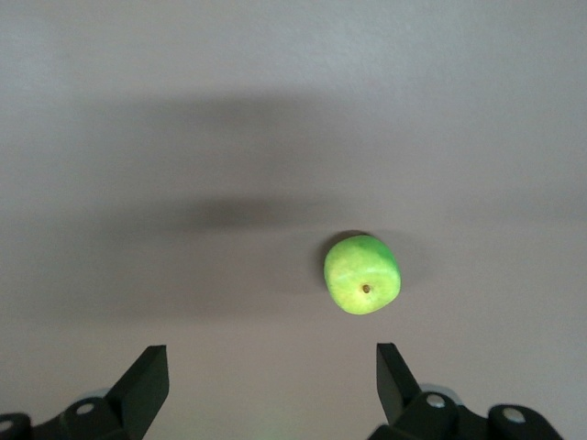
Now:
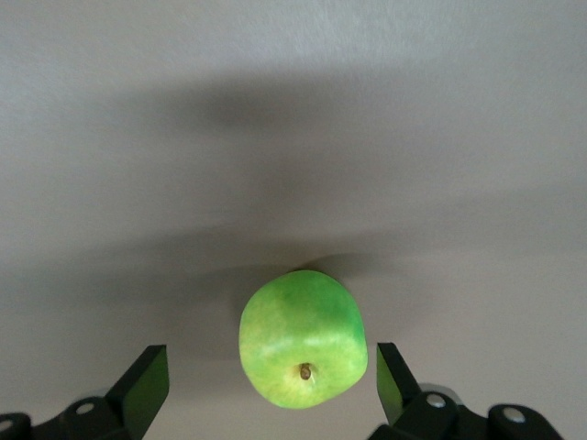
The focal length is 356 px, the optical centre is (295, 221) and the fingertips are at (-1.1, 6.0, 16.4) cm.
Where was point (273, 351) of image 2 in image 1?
[353, 273]
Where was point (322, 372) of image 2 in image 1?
[376, 289]
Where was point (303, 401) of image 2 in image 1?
[362, 307]
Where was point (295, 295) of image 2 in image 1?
[365, 245]
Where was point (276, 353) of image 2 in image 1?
[355, 274]
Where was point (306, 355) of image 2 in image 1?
[371, 276]
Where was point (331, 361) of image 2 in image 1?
[383, 282]
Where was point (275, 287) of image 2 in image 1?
[352, 240]
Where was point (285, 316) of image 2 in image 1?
[362, 254]
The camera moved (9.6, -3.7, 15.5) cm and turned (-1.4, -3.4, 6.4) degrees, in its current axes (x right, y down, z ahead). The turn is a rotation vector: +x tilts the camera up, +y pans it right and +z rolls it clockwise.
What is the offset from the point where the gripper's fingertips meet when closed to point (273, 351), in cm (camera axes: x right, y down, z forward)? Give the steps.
Same point in image 1: (353, 273)
Lens distortion: small
Corrected for the turn = (353, 273) rotated by (1.4, 3.4, -6.4) degrees = (380, 257)
Shift in x = 380 − 273 = 107 px
Pixels from centre = 380 − 295 = 85 px
Depth = (focal length × move right − pixels from centre × move ahead) ÷ shift = (356 × 9.6 − 85 × 15.5) ÷ 107 = (3417.6 − 1317.5) ÷ 107 = 2100.1 ÷ 107 = 19.6 cm
Right of the camera = (x − centre x) × depth ÷ focal length = (273 − 295) × 19.6 ÷ 356 = -1.2 cm
Down from the camera = (y − centre y) × depth ÷ focal length = (351 − 221) × 19.6 ÷ 356 = 7.2 cm
Offset = (right, down, depth) − fingertips = (-1.2, 7.2, 19.6) − (-1.1, 6.0, 16.4) = (-0.1, 1.2, 3.2) cm
Is that point where the fingertips would close? no
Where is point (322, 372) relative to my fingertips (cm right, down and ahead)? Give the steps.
Same point in image 1: (376, 289)
Lens distortion: small
Corrected for the turn = (376, 289) rotated by (1.4, 3.4, -6.4) degrees = (405, 270)
Shift in y = 270 − 372 = -102 px
Pixels from centre = 270 − 221 = 49 px
Depth = (focal length × move down − pixels from centre × move ahead) ÷ shift = (356 × (-3.7) − 49 × 15.5) ÷ (-102) = (-1317.2 − 759.5) ÷ (-102) = -2076.7 ÷ (-102) = 20.4 cm
Right of the camera = (x − centre x) × depth ÷ focal length = (322 − 295) × 20.4 ÷ 356 = 1.5 cm
Down from the camera = (y − centre y) × depth ÷ focal length = (372 − 221) × 20.4 ÷ 356 = 8.7 cm
Offset = (right, down, depth) − fingertips = (1.5, 8.7, 20.4) − (-1.1, 6.0, 16.4) = (2.6, 2.7, 4.0) cm
Is that point where the fingertips would close? no
